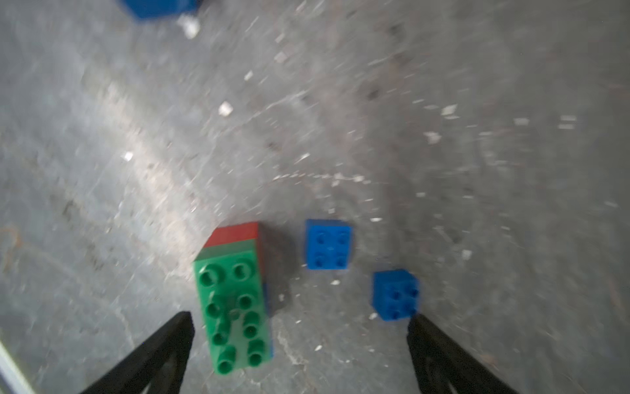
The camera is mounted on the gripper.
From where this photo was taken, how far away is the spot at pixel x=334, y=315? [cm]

19.5cm

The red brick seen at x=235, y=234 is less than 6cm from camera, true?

nope

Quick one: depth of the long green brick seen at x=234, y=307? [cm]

11.8cm

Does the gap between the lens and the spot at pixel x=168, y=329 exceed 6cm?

yep

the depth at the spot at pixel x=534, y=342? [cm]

23.9cm

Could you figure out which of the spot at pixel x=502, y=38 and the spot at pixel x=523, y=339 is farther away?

the spot at pixel x=523, y=339

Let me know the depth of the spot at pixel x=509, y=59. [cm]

18.8cm

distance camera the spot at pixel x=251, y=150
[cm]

16.4cm

